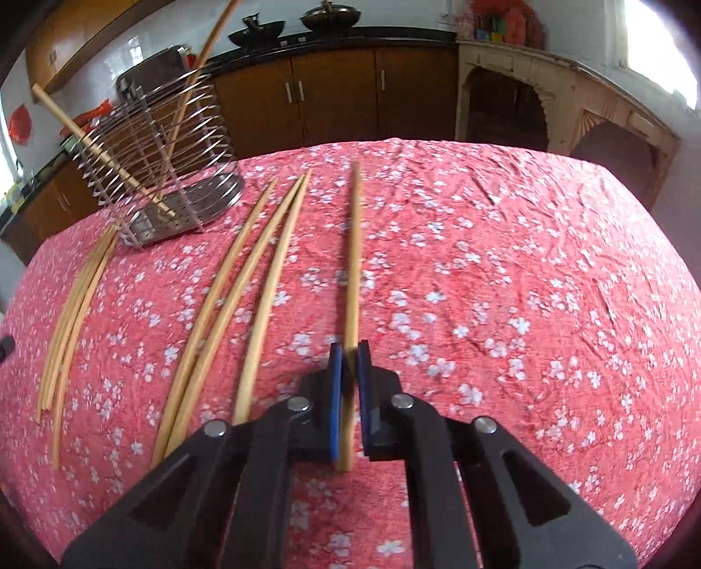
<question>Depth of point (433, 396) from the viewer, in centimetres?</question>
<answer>It's about 11.5cm away.</answer>
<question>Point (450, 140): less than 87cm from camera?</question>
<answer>no</answer>
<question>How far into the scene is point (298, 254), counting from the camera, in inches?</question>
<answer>Approximately 7.1in.</answer>
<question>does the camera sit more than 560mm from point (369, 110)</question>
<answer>yes</answer>
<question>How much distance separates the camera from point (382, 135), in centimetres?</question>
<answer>123.0cm.</answer>
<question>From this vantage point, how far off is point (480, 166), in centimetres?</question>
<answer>Its depth is about 24.9cm.</answer>
